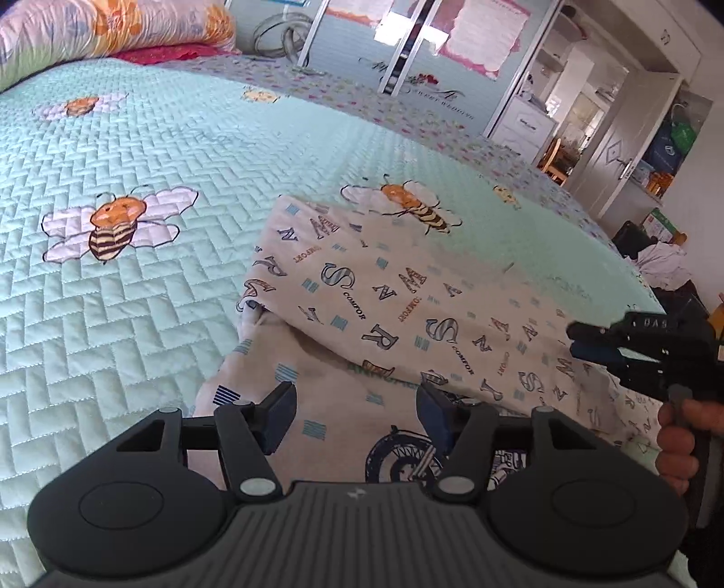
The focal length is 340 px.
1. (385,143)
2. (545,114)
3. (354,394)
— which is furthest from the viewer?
(545,114)

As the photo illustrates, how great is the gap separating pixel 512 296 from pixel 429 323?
14.4 centimetres

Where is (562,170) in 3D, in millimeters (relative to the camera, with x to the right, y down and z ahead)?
(2746, -1813, 3587)

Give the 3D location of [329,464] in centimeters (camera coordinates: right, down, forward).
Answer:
(-1.3, 7.7, 15.3)

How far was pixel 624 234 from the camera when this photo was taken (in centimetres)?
136.1

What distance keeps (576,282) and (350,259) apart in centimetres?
43.9

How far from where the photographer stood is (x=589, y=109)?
10.239 feet

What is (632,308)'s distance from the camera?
0.551 m

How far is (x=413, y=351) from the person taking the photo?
8.84 inches

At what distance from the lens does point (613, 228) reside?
1.967 meters

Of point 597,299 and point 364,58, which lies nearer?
point 597,299

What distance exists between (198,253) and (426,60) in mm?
2267

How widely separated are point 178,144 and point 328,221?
23.3cm

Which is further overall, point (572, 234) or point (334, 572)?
point (572, 234)

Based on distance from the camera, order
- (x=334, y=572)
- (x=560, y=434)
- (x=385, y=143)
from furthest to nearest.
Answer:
(x=385, y=143) → (x=560, y=434) → (x=334, y=572)

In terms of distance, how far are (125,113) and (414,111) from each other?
1053 mm

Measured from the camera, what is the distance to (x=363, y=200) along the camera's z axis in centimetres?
37.8

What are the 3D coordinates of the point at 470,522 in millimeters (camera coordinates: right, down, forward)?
(20, 38, 49)

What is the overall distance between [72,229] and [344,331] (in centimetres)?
23.5

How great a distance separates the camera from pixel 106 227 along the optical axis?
8.27 inches

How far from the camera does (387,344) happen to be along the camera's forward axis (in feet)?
0.726

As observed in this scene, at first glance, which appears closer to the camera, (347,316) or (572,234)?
(347,316)

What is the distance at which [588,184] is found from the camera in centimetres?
233.6
